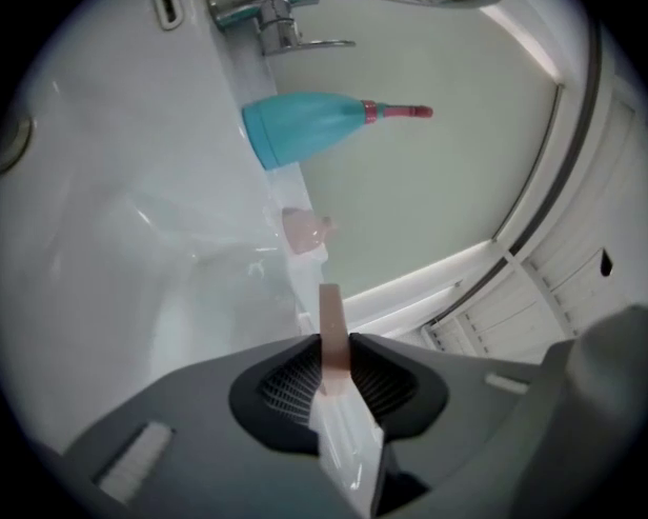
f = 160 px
The camera's distance to pixel (402, 177) comes out to 48.1 cm.
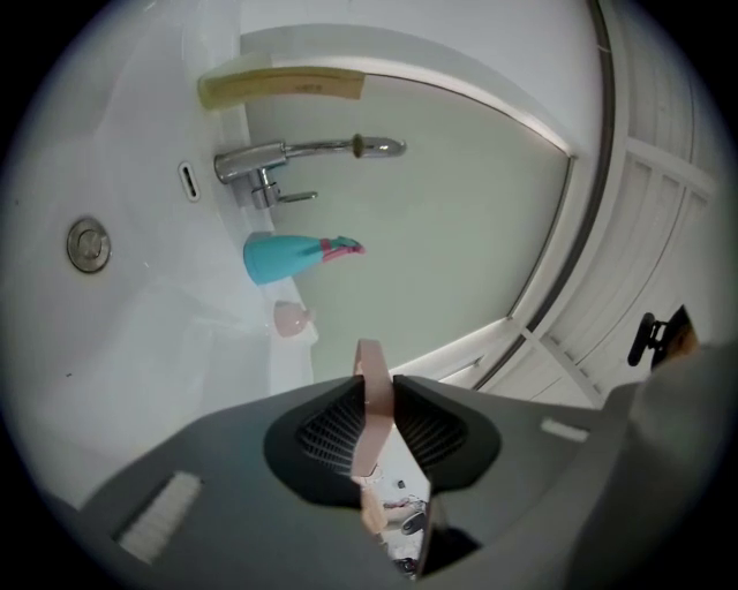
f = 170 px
The camera's distance to pixel (344, 194) comes out to 44.8 cm.
